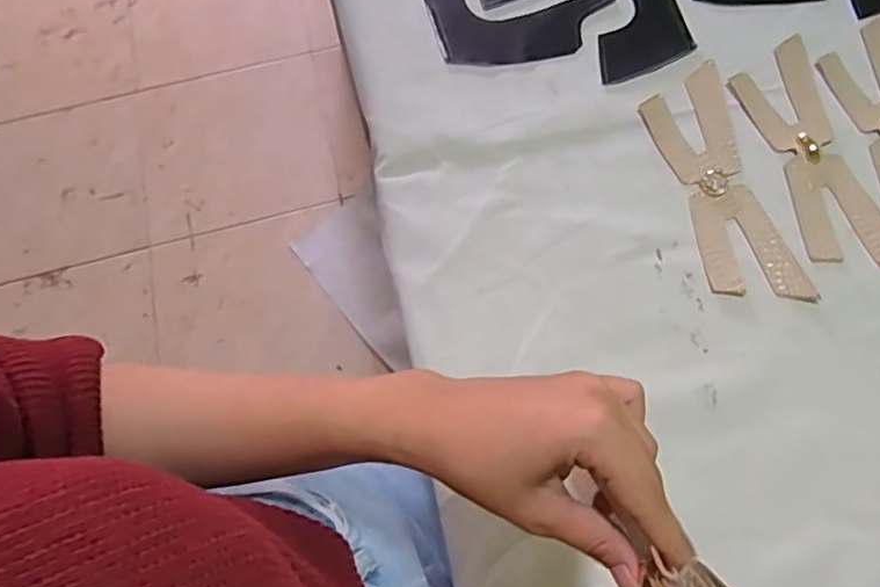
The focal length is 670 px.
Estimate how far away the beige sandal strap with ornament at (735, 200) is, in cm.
57.6
